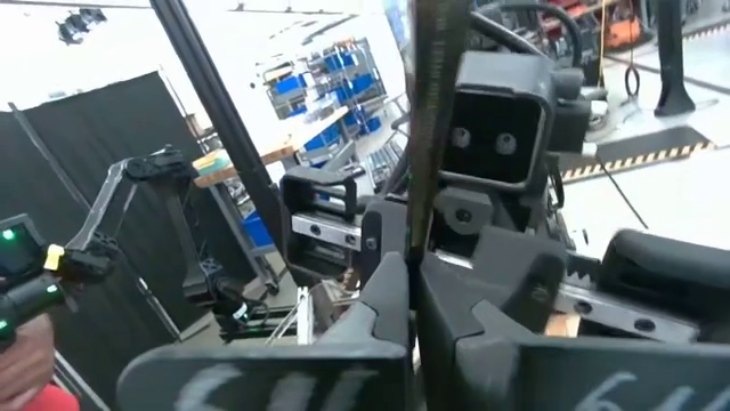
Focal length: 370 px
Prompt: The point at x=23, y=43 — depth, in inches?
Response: ~102.6 in

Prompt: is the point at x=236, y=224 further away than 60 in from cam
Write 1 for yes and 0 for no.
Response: 1

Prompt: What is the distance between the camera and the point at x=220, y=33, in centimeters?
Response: ~373.4 cm

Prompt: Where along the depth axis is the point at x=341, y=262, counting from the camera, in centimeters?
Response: ~20.0 cm

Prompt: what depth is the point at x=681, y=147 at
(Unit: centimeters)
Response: ~263.3 cm

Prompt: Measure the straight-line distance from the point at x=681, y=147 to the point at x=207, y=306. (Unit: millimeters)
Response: ~3264 mm

